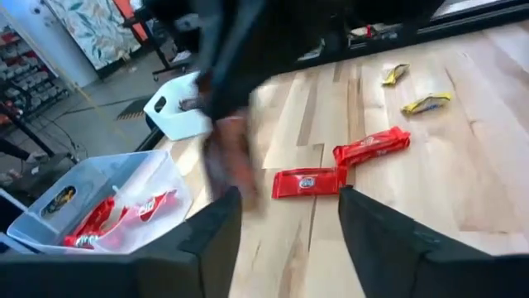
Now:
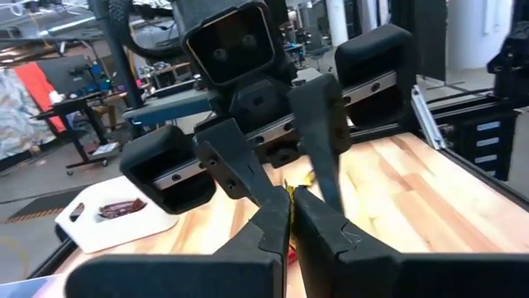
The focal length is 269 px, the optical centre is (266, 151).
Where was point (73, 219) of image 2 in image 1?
[157, 111]
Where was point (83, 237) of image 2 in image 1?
[167, 127]
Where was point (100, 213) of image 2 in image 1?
[180, 107]
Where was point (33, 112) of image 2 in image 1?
[119, 20]
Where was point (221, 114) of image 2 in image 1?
moved
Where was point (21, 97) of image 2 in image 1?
[107, 5]
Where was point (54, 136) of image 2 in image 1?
[139, 45]
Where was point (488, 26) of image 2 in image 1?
out of view
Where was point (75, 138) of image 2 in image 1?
[156, 46]
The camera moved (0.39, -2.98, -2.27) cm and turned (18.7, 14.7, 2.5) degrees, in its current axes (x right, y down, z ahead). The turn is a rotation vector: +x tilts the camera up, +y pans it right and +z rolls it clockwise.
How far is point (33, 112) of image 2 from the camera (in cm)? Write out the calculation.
Same point in image 1: (119, 20)
Lens distortion: small
Without the rotation = (119, 20) rotated by (-18.7, -14.7, -2.5) degrees = (31, 111)
Disparity in x = 31 - 33 = -2 px, too small to triangulate
Estimated depth ≈ 497.9 cm
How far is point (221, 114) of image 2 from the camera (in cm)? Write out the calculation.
Same point in image 1: it moved, so can't triangulate
Estimated depth ≈ 17.1 cm
